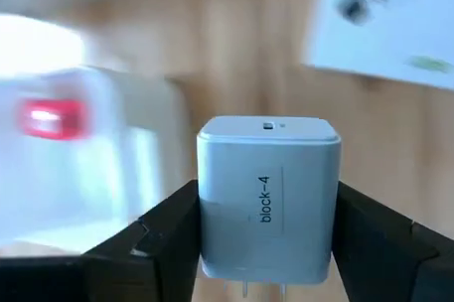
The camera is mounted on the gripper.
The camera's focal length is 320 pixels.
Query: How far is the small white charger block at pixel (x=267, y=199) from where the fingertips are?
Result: Around 25 millimeters to the small white charger block at pixel (x=267, y=199).
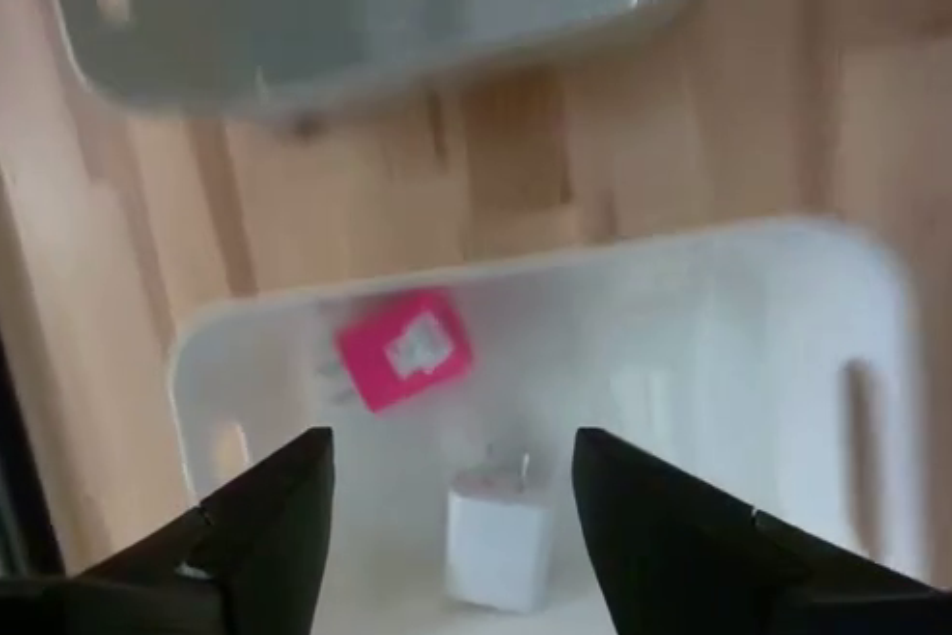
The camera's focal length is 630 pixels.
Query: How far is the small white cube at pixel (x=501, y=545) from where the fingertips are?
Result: Around 132 millimeters to the small white cube at pixel (x=501, y=545).
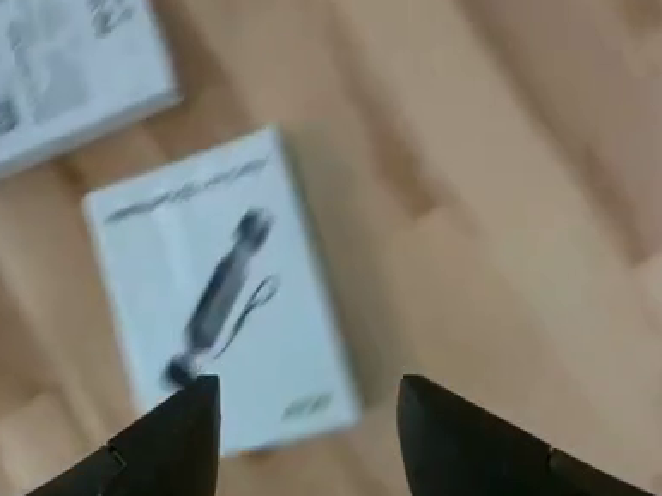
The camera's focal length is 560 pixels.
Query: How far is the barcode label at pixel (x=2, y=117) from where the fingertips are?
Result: Around 204 millimeters to the barcode label at pixel (x=2, y=117).
